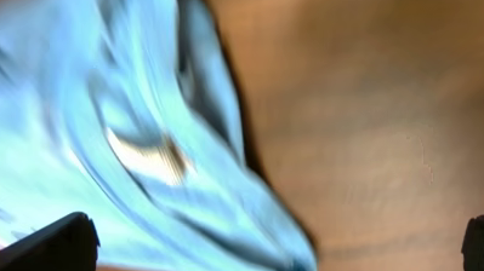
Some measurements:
**Question:** fingertips—the blue cloth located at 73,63 distance?
(A) 8.1 cm (B) 18.3 cm (C) 5.4 cm (D) 12.2 cm
**Answer:** (B) 18.3 cm

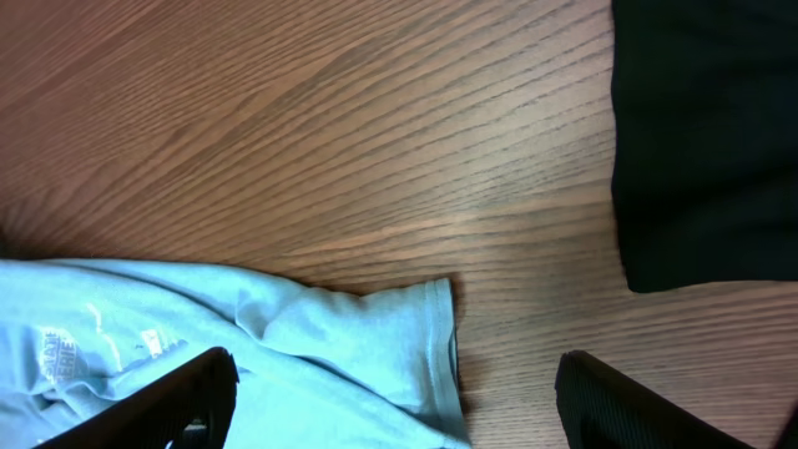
**Question:** fingertips—the black garment located at 705,75 distance?
(A) 32.7 cm (B) 50.1 cm (C) 13.9 cm (D) 21.3 cm
**Answer:** (D) 21.3 cm

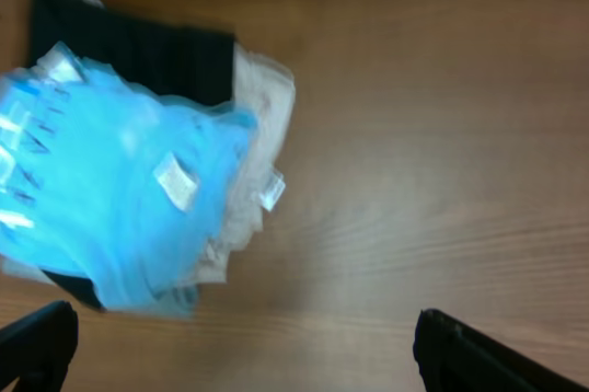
**Question:** fingertips—the blue cloth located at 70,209 distance?
(A) 16.1 cm (B) 22.9 cm
**Answer:** (B) 22.9 cm

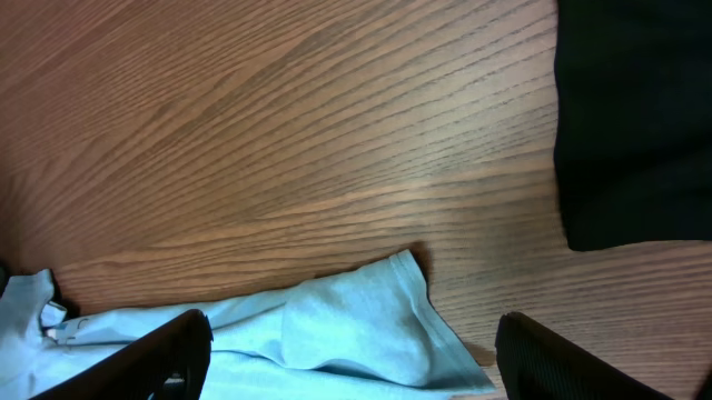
**Question:** fingertips—the black garment located at 634,48 distance?
(A) 21.5 cm (B) 10.0 cm (C) 46.6 cm
**Answer:** (A) 21.5 cm

